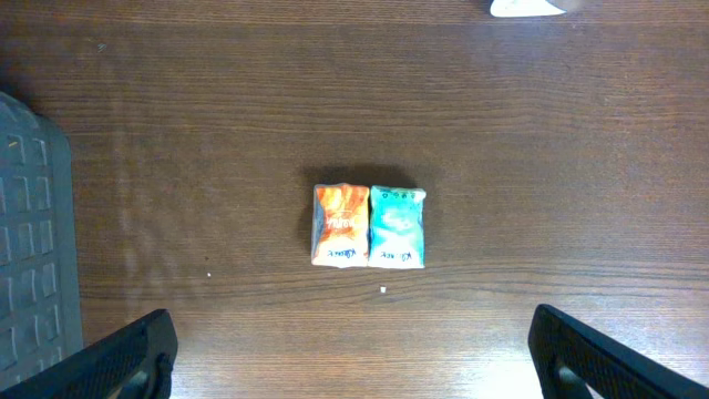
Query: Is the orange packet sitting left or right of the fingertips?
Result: Left
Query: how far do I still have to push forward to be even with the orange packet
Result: 21.8 cm
